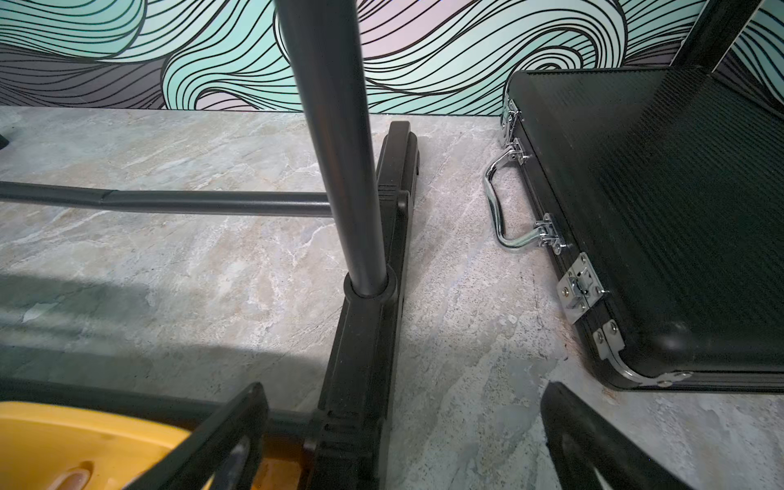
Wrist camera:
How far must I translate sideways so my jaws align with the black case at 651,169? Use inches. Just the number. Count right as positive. 7.2
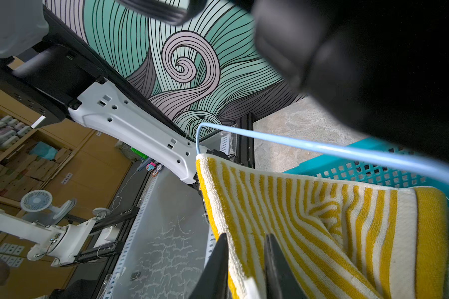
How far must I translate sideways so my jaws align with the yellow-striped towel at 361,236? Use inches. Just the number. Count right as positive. 5.5
